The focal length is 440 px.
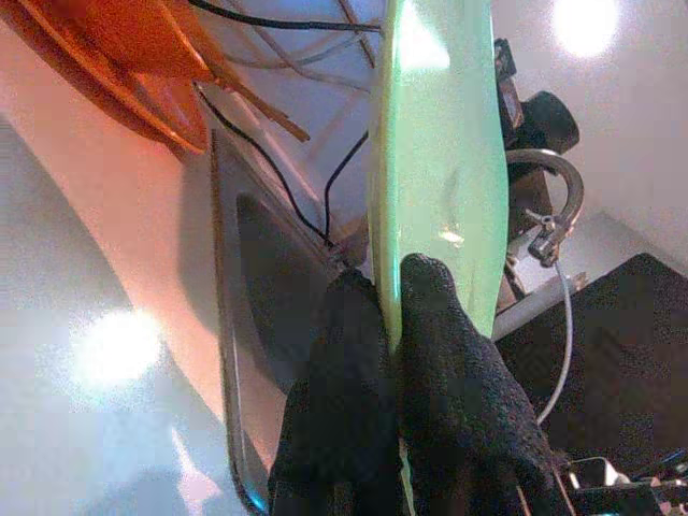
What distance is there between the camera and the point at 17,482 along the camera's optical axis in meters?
0.103

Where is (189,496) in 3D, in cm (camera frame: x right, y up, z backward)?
(-5.5, -8.2, -15.1)

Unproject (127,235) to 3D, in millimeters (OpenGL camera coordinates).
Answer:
(-103, 12, -203)

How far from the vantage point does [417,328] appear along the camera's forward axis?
7.2 centimetres

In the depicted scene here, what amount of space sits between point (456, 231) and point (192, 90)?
0.292 m

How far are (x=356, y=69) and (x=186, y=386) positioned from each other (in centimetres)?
47.9

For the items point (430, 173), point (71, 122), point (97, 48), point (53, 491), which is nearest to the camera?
point (53, 491)

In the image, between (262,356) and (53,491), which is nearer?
(53,491)

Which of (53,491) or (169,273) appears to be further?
(169,273)

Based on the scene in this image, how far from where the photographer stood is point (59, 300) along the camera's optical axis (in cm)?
14.4

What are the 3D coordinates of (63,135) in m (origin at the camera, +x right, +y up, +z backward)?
(-0.130, 0.057, -0.197)

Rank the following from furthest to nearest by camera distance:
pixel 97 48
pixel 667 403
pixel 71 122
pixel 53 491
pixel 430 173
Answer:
pixel 667 403, pixel 97 48, pixel 71 122, pixel 430 173, pixel 53 491

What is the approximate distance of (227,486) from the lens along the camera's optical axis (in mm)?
171

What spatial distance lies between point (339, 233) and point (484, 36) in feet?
1.648

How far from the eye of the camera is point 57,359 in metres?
0.132

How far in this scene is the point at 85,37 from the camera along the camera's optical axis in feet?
0.829

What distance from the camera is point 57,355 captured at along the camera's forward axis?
13.2cm

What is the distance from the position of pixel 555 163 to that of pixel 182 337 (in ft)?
1.566

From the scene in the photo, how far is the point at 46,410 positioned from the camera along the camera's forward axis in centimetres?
12.0

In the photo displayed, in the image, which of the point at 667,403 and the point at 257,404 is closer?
the point at 257,404

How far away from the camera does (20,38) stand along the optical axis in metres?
0.206

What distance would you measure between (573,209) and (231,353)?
0.396 meters

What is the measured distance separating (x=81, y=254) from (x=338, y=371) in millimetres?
145
